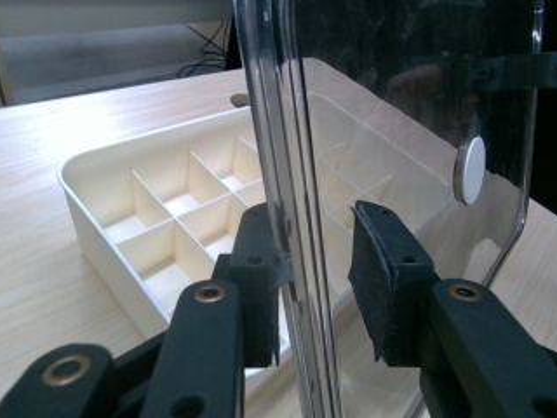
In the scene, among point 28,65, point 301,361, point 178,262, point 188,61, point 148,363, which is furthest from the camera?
point 188,61

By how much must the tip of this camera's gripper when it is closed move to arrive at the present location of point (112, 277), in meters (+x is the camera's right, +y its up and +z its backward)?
(-0.123, -0.039, -0.144)

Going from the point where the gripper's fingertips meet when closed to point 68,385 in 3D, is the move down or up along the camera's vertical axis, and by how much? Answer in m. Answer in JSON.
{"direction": "down", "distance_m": 0.016}

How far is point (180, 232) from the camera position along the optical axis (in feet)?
0.94

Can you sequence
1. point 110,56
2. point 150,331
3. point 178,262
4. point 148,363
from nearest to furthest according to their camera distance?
1. point 148,363
2. point 150,331
3. point 178,262
4. point 110,56

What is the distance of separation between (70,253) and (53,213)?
0.05m

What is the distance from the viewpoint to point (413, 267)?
7.3 centimetres

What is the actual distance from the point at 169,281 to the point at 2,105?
145.3cm

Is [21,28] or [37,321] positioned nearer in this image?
[37,321]

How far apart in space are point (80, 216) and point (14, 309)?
3.20 inches

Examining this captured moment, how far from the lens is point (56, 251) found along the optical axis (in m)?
0.30

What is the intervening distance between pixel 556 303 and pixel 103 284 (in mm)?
449

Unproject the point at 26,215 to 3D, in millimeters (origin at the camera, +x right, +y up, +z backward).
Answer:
(-209, -5, -312)

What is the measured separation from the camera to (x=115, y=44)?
5.916 ft

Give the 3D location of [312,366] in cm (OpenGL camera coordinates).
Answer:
(0.8, -3.8, -9.1)

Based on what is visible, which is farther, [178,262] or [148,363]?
[178,262]

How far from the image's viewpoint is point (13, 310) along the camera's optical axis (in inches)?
10.11

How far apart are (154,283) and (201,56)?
185.7 centimetres

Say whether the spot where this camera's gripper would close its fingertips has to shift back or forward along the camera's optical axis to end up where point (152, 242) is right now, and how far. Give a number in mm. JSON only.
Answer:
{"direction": "forward", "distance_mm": 170}

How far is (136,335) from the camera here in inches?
10.46

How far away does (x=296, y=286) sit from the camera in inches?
3.28

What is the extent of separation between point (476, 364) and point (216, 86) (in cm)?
54.1

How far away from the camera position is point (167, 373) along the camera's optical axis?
0.170 feet

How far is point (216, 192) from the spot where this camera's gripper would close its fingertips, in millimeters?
233

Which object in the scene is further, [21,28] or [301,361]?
[21,28]

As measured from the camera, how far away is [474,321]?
6.1 cm

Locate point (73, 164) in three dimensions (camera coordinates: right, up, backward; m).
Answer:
(-0.144, 0.031, -0.266)
